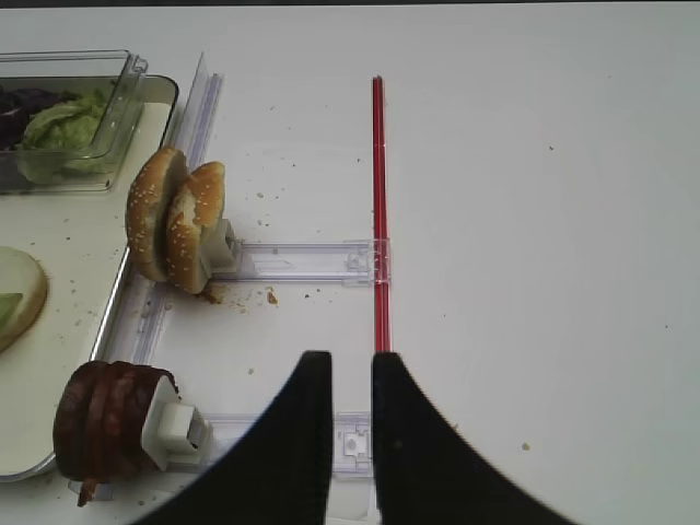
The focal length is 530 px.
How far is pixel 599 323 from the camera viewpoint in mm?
362

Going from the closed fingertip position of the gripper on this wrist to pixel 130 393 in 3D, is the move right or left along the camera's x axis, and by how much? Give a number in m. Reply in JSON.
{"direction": "left", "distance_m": 0.112}

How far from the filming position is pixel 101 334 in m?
0.337

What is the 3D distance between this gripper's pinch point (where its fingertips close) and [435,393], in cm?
21.2

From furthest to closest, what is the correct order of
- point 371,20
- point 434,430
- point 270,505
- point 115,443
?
point 371,20
point 115,443
point 434,430
point 270,505

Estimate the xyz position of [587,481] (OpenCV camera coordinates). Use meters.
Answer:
(0.132, 0.133, 0.303)

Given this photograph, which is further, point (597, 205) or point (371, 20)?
point (371, 20)

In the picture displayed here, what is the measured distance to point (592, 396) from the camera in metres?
0.332

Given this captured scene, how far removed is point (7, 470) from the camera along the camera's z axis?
0.307 meters

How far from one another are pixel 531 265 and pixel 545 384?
0.091 meters

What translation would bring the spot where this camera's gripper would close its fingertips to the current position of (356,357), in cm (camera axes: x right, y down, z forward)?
(0.2, 4.0, 23.0)

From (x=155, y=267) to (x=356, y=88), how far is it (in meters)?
0.279

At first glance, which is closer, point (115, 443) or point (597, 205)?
point (115, 443)

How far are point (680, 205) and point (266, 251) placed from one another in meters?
0.325

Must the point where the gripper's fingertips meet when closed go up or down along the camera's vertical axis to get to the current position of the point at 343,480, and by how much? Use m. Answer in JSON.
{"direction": "down", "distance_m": 0.101}

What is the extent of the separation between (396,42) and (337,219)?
248 mm

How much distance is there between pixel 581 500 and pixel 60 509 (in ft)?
0.953

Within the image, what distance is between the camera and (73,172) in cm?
43.0

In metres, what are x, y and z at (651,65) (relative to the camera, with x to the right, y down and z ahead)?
(0.294, -0.178, 0.530)

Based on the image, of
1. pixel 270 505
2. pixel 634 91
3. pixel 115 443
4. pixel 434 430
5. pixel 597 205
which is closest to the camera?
pixel 270 505

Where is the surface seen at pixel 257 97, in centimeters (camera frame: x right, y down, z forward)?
(-9.2, -14.2, 51.3)

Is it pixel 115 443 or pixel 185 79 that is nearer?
pixel 115 443

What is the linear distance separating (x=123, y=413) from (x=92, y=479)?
37 mm

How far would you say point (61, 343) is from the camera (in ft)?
1.171

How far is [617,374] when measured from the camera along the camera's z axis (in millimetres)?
340

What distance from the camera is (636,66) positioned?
529 millimetres

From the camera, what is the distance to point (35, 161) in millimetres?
409
